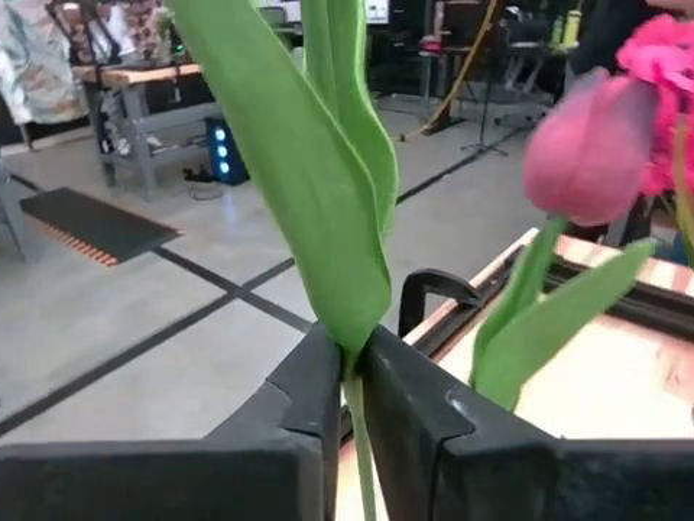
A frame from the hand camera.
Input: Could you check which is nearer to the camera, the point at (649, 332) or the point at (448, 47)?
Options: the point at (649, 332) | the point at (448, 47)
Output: the point at (649, 332)
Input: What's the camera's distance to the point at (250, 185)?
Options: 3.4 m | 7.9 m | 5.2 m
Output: 3.4 m
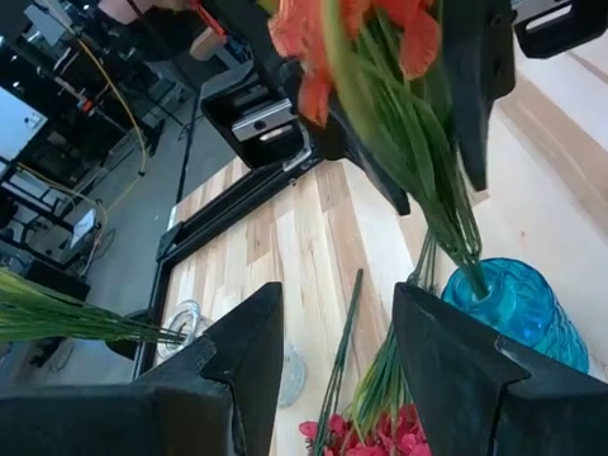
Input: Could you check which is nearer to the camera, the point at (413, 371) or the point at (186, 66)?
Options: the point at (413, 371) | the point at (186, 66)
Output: the point at (413, 371)
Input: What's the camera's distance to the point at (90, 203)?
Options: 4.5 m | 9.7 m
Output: 4.5 m
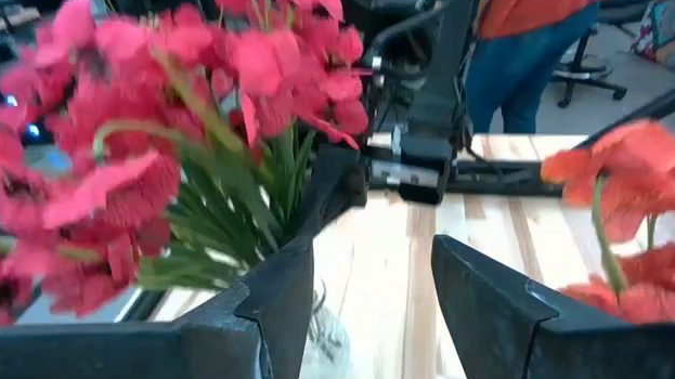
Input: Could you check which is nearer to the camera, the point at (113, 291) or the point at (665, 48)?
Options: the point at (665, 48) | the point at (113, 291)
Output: the point at (113, 291)
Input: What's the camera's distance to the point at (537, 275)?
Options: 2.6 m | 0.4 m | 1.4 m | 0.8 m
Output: 0.4 m
